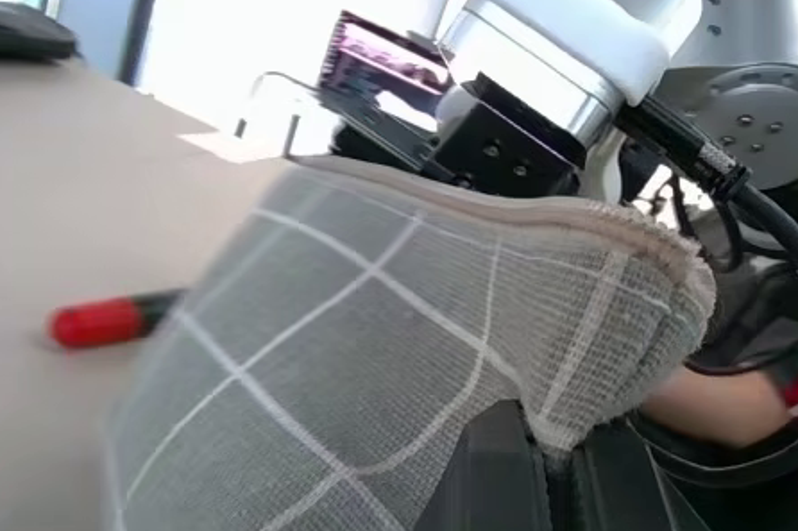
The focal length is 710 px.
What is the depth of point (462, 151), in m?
0.196
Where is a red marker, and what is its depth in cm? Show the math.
Location: (110, 320)
Endpoints: (113, 300), (120, 342)
Span in the image = sqrt((120 - 113)**2 + (342 - 300)**2) = 43 px
Actual span ~ 1.9 cm
Distance from the camera = focal length * actual span / span in the image = 710 * 1.9 / 43 = 31.4 cm
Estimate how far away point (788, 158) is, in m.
0.274
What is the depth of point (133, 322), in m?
0.309
